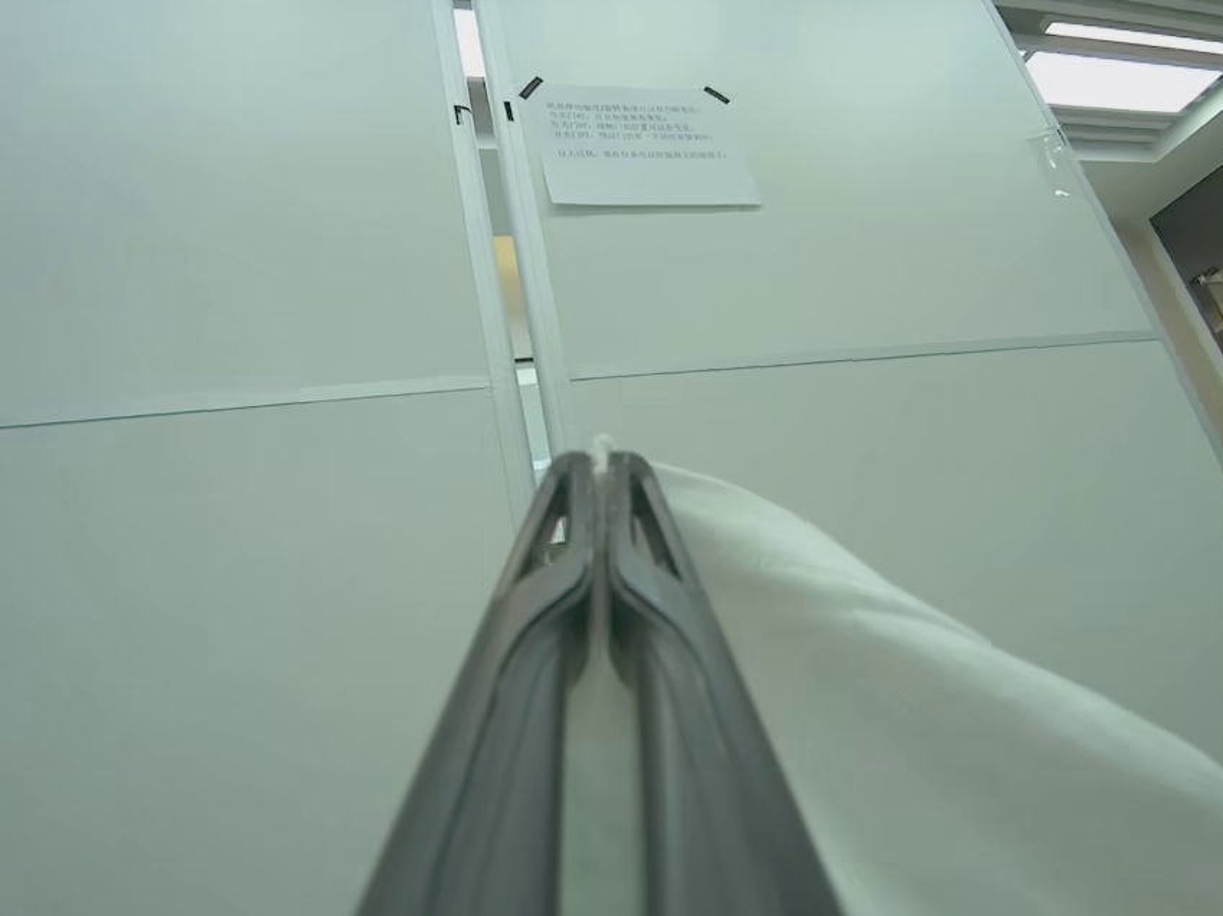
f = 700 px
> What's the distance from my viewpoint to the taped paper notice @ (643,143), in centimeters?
79.0 centimeters
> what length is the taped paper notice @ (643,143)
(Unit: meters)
0.249 meters
